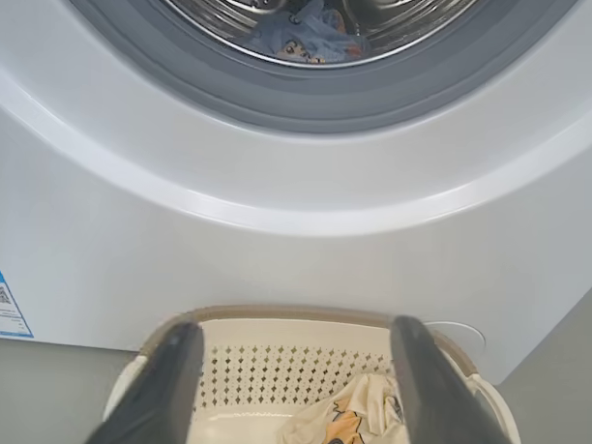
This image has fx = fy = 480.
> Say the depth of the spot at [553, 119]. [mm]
307 mm.
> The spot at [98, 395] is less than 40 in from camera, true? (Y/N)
Y.
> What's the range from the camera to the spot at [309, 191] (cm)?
35.8 cm.
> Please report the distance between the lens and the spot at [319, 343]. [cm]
44.4 cm.
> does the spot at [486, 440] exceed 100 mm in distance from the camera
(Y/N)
N.
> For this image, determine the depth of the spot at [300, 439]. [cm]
43.9 cm.
